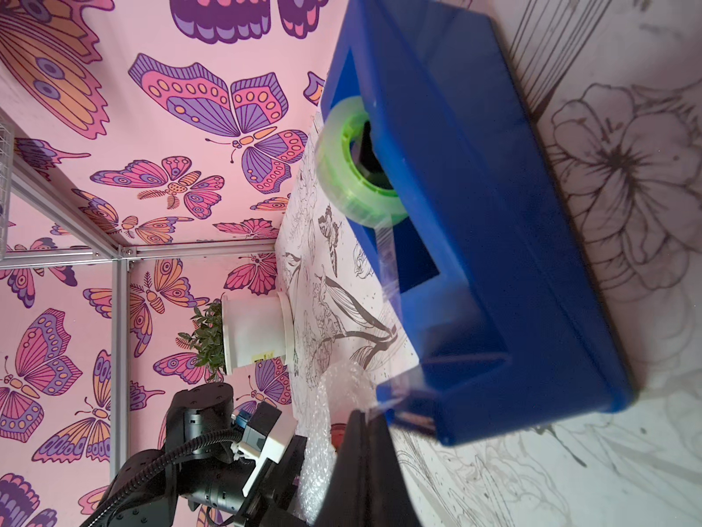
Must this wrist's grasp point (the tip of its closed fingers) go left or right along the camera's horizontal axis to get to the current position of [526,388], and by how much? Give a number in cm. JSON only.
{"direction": "right", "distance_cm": 4.4}

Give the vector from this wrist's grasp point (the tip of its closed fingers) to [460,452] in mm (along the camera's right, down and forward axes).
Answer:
(59, 53, 75)

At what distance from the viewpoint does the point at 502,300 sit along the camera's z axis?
0.272 ft

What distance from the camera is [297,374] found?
0.66 metres

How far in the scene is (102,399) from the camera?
73.3 centimetres

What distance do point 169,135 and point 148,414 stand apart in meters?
0.65

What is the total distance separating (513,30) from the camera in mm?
118

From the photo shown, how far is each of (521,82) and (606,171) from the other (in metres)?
0.05

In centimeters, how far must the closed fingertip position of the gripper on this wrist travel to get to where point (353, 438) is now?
1.7

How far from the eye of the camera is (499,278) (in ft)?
0.28

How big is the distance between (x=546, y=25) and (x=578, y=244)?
0.08 m

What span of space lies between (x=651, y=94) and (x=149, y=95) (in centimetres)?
47.5

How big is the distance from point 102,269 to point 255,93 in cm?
68.0

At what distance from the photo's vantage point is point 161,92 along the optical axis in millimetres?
376

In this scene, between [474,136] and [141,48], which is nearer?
[474,136]

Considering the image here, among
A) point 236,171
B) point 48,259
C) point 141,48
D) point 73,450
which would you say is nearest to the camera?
point 141,48

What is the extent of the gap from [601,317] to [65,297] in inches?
40.26

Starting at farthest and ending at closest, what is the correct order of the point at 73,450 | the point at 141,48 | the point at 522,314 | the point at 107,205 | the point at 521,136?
the point at 73,450 → the point at 107,205 → the point at 141,48 → the point at 521,136 → the point at 522,314

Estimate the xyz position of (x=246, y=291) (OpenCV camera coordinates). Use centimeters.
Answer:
(-30.3, 7.6, 89.0)

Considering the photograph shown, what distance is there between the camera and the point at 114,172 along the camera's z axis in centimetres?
51.7

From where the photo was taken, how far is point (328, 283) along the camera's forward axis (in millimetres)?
398

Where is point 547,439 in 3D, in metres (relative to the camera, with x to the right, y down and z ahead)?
(0.082, 0.068, 0.119)

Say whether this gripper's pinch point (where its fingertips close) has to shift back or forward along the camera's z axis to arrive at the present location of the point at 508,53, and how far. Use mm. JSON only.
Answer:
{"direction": "forward", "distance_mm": 26}

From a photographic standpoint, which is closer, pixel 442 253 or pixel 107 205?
pixel 442 253

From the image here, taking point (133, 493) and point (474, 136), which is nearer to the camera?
point (474, 136)

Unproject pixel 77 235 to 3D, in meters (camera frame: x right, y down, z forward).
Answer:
(-0.546, -0.052, 0.620)

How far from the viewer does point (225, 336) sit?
0.63m
